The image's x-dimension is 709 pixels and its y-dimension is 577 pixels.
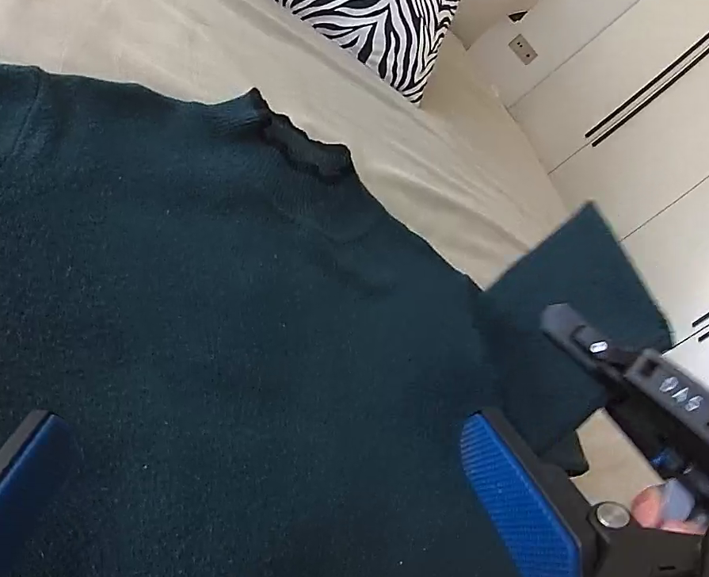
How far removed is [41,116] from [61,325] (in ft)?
0.368

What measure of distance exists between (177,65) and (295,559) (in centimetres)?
32.3

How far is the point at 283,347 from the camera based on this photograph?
0.815 feet

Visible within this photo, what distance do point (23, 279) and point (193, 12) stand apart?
33.7 centimetres

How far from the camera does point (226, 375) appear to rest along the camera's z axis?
0.212 meters

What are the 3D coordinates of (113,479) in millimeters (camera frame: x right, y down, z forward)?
(-84, 71, 150)

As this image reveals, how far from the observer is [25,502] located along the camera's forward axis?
75 mm

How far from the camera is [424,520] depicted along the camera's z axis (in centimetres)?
26.2

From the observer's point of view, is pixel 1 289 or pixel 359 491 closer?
pixel 1 289

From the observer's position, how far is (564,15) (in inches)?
73.93

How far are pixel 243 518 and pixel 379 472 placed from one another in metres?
0.094

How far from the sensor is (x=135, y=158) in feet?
0.749

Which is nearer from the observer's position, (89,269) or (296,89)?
(89,269)

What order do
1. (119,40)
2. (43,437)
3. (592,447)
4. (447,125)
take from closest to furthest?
(43,437)
(119,40)
(592,447)
(447,125)

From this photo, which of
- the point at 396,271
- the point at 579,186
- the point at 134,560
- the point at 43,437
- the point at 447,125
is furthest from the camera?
the point at 579,186

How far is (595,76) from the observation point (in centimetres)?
197.0

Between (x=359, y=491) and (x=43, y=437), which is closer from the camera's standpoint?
(x=43, y=437)

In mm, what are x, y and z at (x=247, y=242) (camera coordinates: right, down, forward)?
(-59, -25, 266)

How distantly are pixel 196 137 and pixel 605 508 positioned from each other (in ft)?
0.905

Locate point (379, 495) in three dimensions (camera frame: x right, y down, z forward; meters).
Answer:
(0.017, 0.111, 0.246)

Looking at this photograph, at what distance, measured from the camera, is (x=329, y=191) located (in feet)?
1.155

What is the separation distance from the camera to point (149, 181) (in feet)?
0.753

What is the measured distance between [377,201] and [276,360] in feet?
0.659
